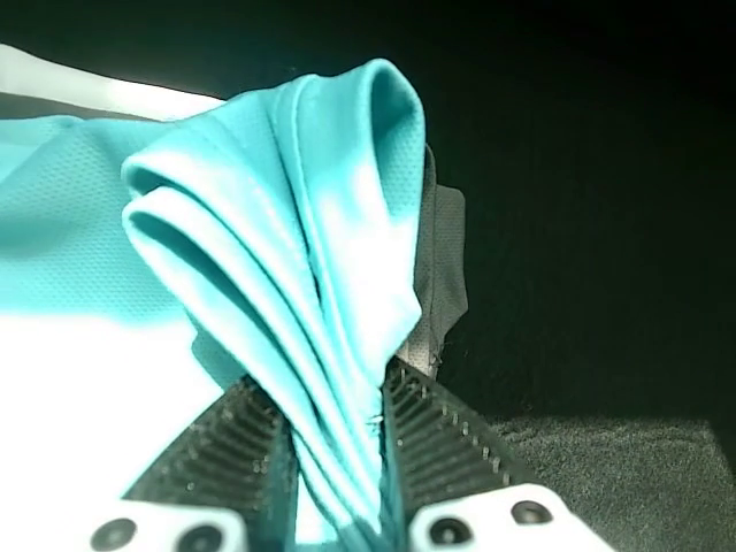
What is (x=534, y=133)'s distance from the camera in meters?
0.269

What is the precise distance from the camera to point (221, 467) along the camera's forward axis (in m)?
0.089

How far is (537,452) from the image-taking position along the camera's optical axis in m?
0.261

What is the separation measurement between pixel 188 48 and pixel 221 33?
15 mm

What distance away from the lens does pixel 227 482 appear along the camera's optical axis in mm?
86

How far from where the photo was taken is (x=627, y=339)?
11.20 inches

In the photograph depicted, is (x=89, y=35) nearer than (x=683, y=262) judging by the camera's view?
Yes

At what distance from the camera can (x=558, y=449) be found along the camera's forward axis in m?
0.266

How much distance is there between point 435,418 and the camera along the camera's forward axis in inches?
4.05

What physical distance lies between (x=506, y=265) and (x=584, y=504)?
13.1 cm

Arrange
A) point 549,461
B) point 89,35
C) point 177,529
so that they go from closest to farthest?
point 177,529, point 89,35, point 549,461

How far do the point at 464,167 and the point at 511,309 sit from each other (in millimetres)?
74

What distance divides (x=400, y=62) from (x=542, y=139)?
8.5 cm

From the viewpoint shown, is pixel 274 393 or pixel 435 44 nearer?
pixel 274 393

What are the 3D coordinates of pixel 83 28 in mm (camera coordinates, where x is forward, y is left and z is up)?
(199, 106, 92)

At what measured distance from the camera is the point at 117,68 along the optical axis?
20.2 centimetres

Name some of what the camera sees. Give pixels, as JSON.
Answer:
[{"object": "teal shirt", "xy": [312, 230]}]

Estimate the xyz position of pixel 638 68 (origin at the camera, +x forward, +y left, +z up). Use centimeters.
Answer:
(29.6, -15.6, 11.4)
